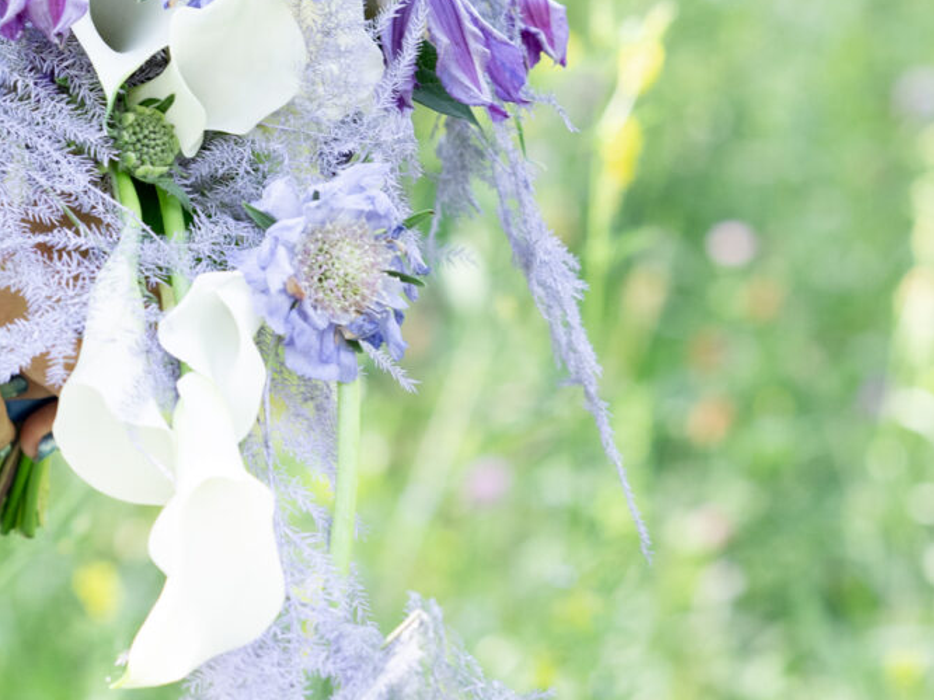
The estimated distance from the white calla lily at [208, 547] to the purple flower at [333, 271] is 9.9 cm.
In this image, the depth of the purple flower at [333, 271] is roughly 85.6 cm.
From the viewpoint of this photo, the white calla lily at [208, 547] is 82.1 cm away.
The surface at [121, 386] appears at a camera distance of 82.4 cm.
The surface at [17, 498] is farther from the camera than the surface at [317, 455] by 22.0 cm.
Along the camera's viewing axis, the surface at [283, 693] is 84.8 cm out.
